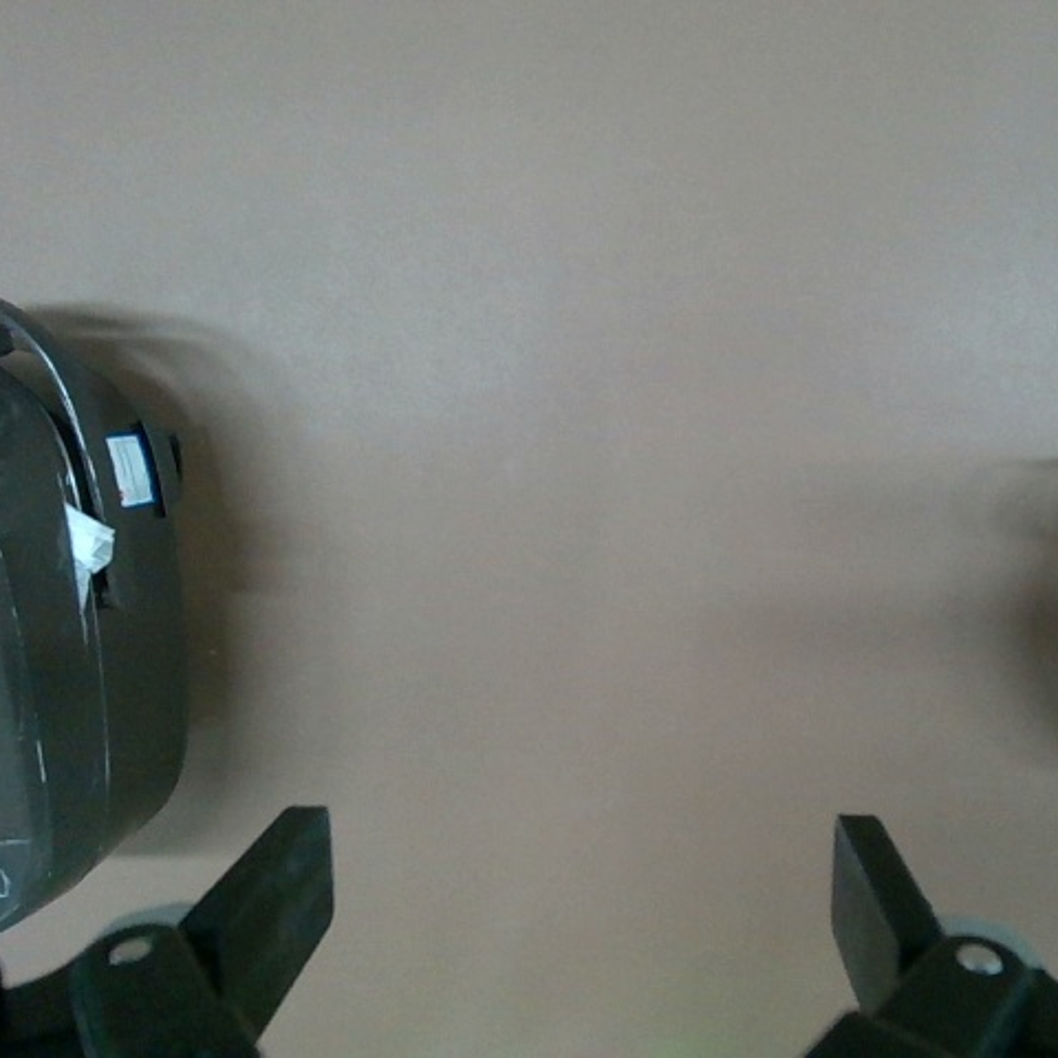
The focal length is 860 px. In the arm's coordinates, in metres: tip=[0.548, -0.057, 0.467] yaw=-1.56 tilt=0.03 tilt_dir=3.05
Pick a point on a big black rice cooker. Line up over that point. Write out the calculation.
Big black rice cooker: at (23, 664)
Spot straight below the gripper: (625, 550)
Gap right in the picture ≈ -0.324 m
Gap up in the picture ≈ -0.032 m
Picture right, in the arm's axes = (cos(yaw), sin(yaw)) = (cos(-1.56), sin(-1.56)) = (0.011, -1.000)
Picture up, in the arm's axes = (-sin(yaw), cos(yaw)) = (1.000, 0.011)
Move = gap right × picture right + gap up × picture up = -0.324 × (0.011, -1.000) + (-0.032) × (1.000, 0.011) = (-0.036, 0.324) m
Goal = tip + move = (0.548, -0.057) + (-0.036, 0.324) = (0.512, 0.267) m
Distance to move = √((-0.036)² + 0.324²) = 0.326 m
Lined up before the move (within 0.02 m)? 0.326 ≥ 0.02, so no
